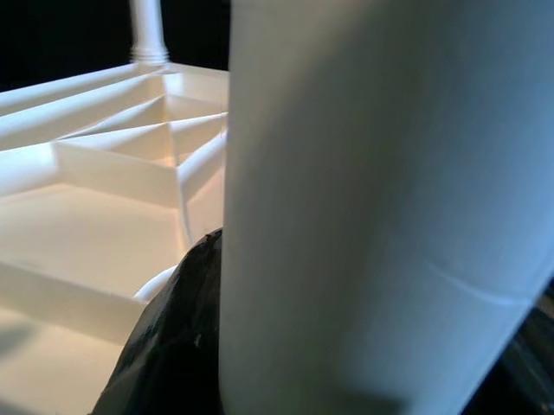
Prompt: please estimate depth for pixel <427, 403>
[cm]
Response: Around 5.6 cm

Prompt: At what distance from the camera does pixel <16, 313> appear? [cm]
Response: Around 15.6 cm

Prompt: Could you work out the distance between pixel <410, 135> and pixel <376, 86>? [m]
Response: Around 0.007 m

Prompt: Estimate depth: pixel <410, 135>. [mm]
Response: Around 42 mm

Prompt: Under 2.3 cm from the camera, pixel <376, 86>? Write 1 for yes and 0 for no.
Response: 0

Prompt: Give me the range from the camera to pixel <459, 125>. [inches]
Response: Around 1.6 in

